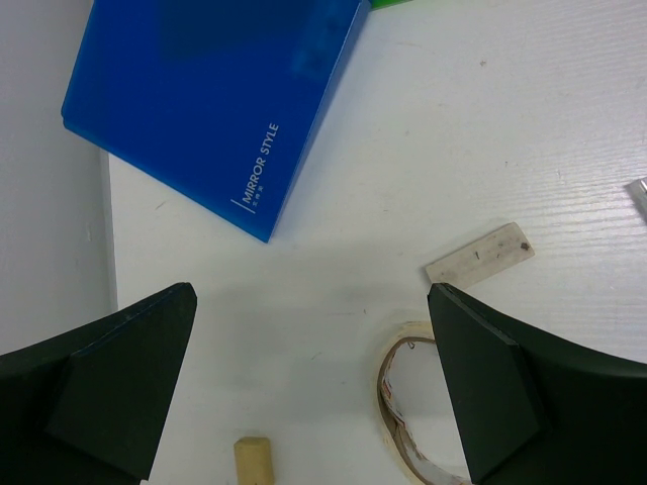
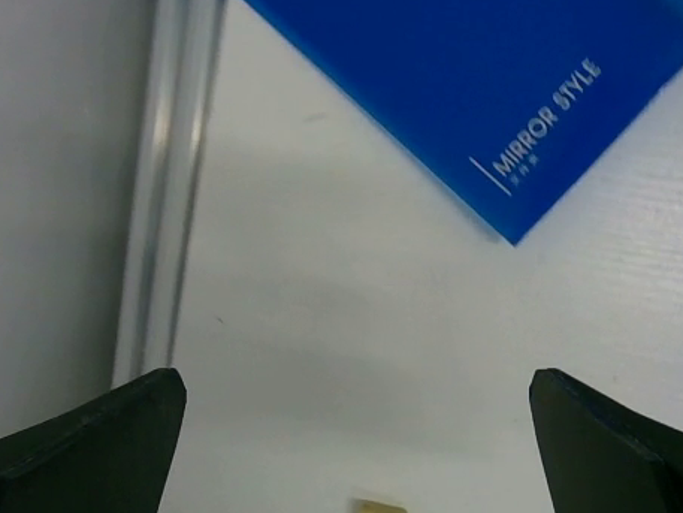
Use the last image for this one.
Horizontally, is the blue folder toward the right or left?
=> right
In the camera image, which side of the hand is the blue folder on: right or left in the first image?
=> left
